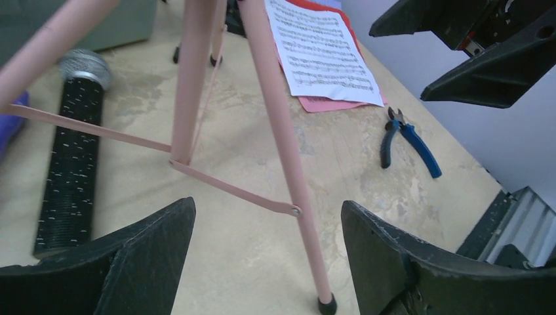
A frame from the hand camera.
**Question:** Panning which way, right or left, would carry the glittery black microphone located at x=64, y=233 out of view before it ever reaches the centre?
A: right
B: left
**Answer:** A: right

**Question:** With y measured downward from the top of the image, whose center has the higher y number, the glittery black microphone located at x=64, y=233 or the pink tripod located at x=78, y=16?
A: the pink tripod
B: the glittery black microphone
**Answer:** B: the glittery black microphone

